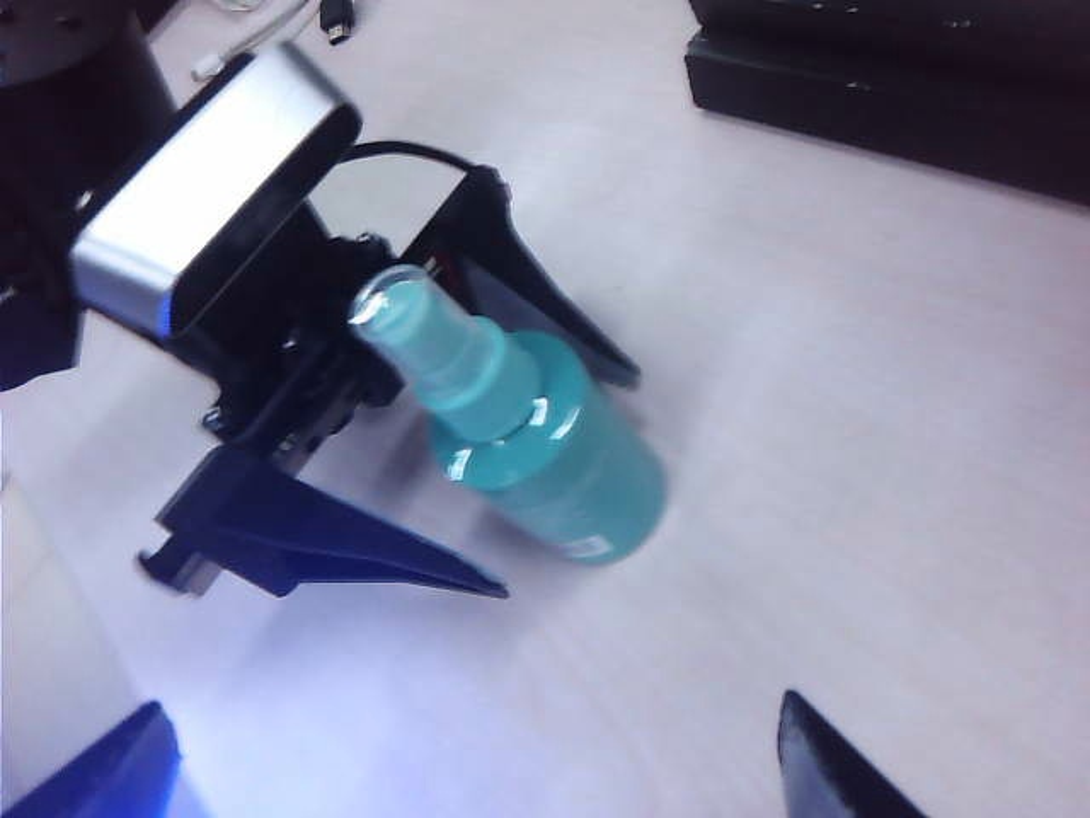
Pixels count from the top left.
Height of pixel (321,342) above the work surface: 8.1 cm
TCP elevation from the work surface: 14.0 cm
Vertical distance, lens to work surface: 22.8 cm
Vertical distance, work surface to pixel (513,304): 5.6 cm
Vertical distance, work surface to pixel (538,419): 6.7 cm
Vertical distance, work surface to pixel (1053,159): 1.6 cm
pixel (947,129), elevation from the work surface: 1.8 cm
